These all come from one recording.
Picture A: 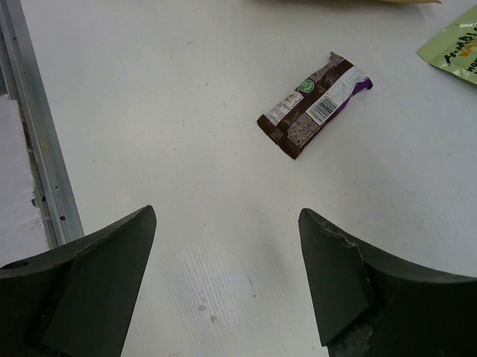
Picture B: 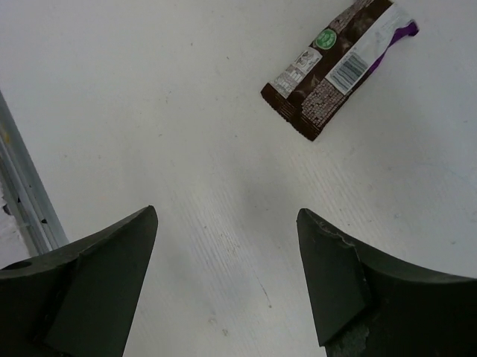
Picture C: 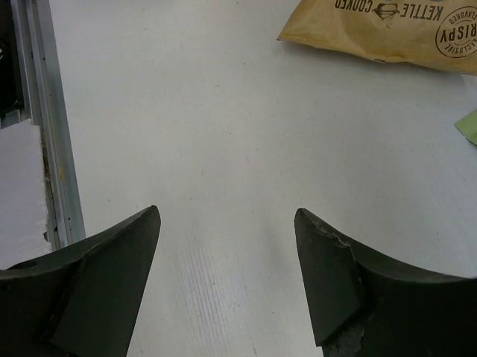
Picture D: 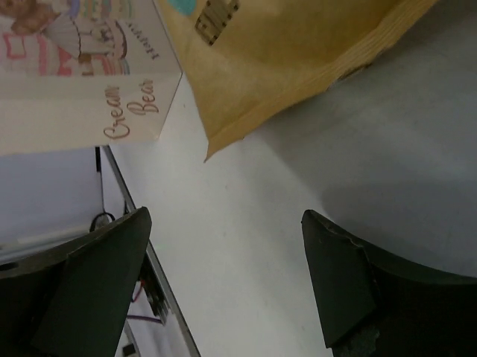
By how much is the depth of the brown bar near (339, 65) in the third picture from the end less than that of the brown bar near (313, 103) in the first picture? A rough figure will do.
8 cm
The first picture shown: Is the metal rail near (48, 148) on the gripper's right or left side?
Left
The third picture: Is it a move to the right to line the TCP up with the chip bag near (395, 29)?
Yes
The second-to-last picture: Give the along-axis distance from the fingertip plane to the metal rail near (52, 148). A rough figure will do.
Approximately 20 cm
